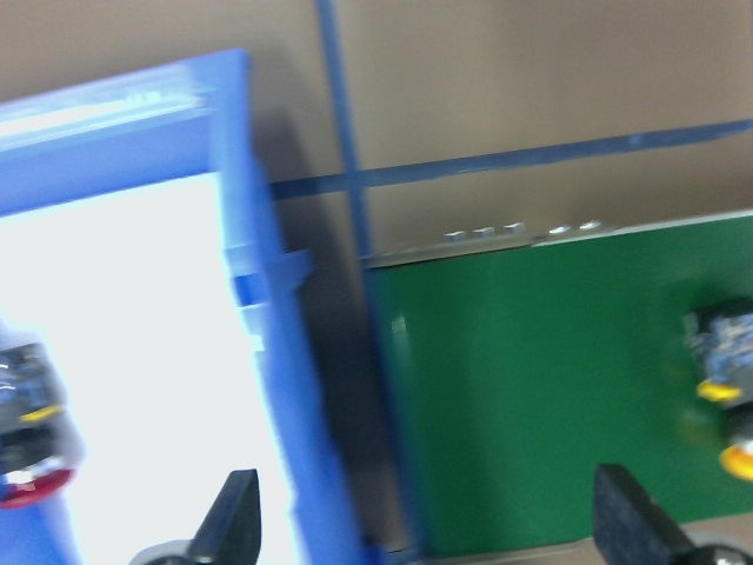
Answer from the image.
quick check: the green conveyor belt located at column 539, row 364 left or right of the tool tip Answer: Right.
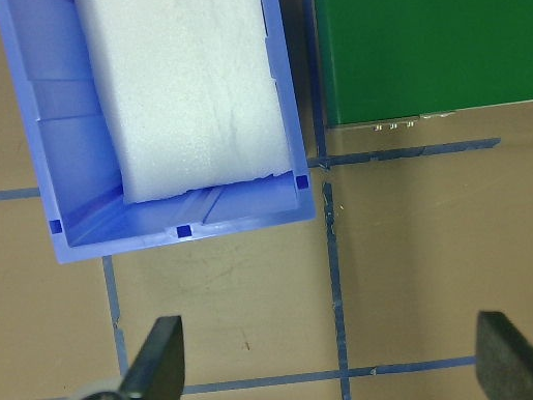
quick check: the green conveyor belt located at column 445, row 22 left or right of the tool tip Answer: Right.
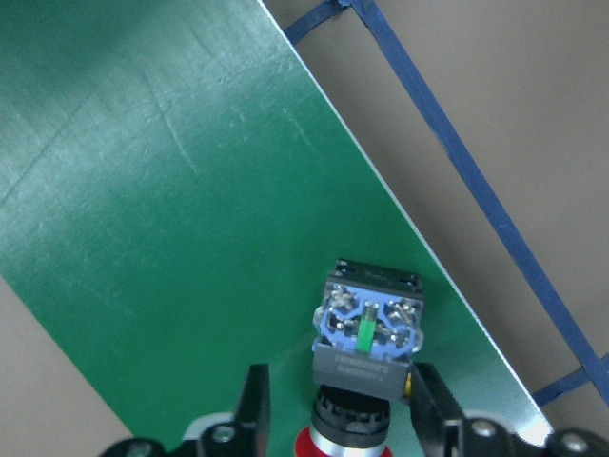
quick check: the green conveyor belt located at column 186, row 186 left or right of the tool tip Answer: Left.
